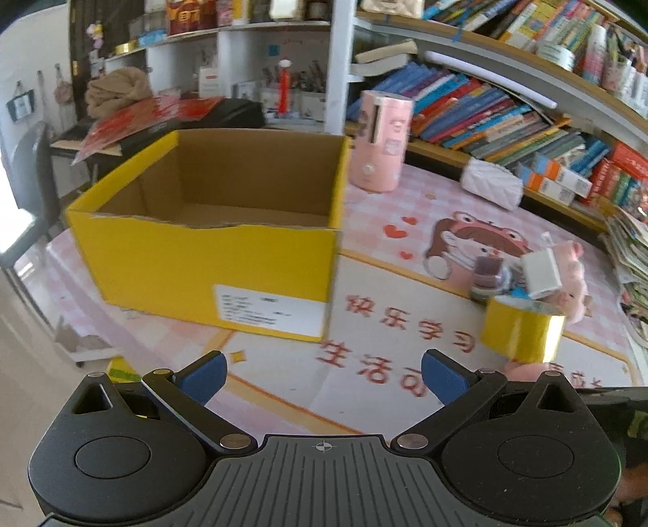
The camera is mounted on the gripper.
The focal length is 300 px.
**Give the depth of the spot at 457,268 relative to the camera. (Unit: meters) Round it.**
0.36

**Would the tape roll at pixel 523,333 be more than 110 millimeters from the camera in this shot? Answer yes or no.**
Yes.

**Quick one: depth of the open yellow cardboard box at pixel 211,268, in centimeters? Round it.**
21

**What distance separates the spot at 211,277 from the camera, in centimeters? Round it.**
22

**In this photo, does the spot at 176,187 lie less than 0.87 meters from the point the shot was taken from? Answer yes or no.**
Yes.

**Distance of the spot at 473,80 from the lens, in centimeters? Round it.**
50

